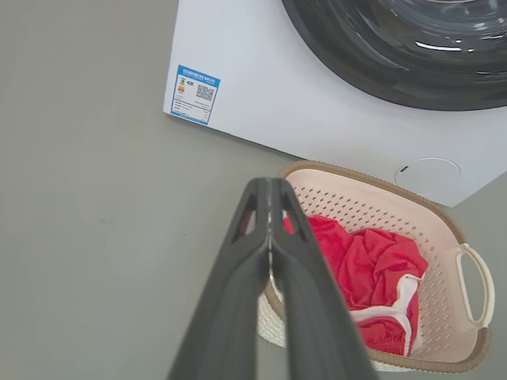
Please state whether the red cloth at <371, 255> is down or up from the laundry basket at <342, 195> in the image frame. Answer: down
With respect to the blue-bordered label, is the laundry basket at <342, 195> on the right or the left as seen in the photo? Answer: right
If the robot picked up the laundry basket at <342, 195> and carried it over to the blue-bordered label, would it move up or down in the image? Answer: up
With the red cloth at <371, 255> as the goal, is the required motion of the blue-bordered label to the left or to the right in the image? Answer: right
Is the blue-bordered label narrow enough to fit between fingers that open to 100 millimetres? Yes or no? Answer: yes
